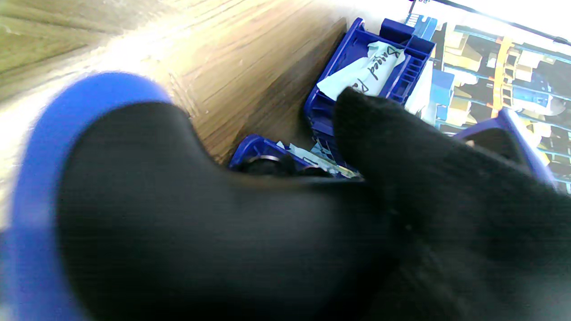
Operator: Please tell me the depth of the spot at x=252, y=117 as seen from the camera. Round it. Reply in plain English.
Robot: About 12 in from the camera.
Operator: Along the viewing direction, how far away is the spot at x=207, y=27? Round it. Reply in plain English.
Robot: 7 in.
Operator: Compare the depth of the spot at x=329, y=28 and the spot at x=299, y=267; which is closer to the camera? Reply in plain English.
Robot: the spot at x=299, y=267
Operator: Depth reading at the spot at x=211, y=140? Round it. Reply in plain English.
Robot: I'd say 10 in.
